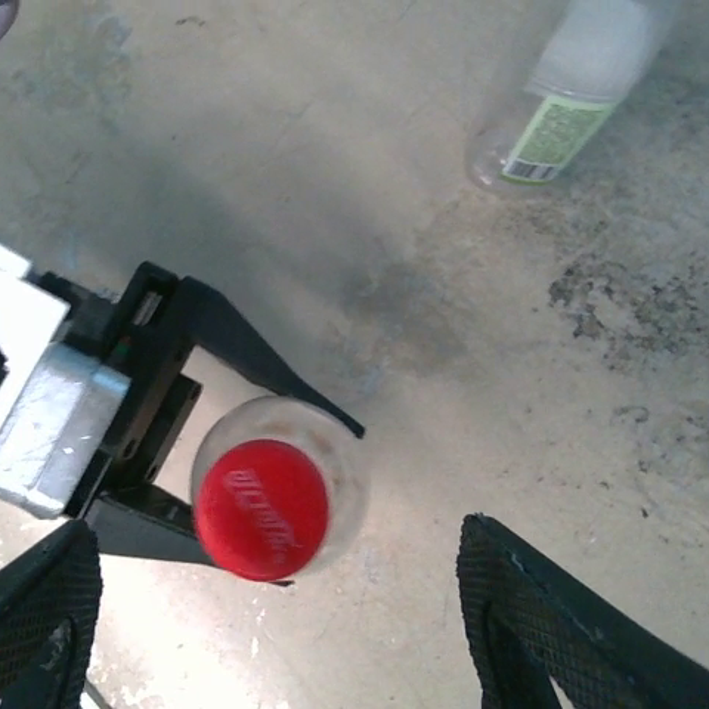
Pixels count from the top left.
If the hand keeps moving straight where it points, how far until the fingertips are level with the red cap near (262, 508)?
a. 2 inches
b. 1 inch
b. 1 inch
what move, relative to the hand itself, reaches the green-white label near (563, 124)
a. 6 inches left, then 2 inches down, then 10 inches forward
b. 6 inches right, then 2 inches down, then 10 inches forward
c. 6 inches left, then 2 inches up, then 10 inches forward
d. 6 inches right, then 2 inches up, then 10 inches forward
d. 6 inches right, then 2 inches up, then 10 inches forward
